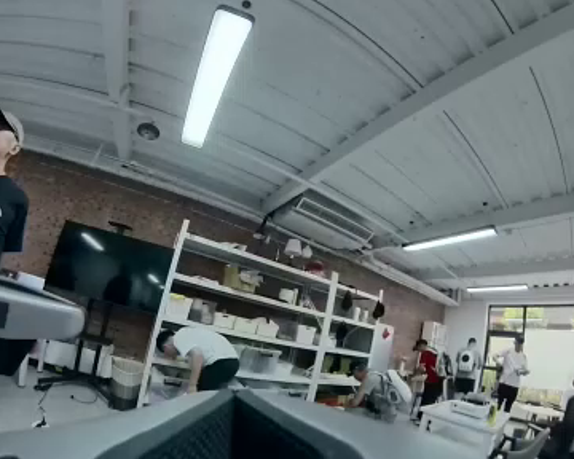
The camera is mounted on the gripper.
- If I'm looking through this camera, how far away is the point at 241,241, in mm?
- 3231 mm
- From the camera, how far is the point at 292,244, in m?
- 2.931 m
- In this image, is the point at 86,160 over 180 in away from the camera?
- Nope
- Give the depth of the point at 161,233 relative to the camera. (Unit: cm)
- 269.2 cm
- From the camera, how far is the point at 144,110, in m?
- 2.046 m
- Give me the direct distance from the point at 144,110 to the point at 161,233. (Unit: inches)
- 55.8 in
